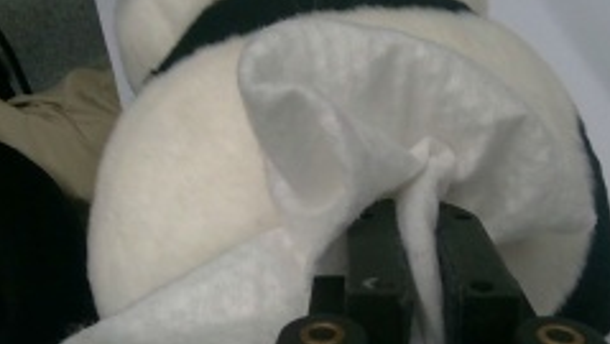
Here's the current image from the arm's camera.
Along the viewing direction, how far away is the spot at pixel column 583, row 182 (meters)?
0.129m.

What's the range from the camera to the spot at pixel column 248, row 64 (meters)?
0.111m.

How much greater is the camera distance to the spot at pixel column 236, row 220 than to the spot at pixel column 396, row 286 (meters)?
0.038m.

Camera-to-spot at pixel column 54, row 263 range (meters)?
0.342m.

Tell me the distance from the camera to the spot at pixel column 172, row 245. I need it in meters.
0.119m.

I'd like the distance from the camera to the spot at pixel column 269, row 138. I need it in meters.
0.107m.

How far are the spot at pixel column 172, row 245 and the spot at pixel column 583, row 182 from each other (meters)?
0.096m.

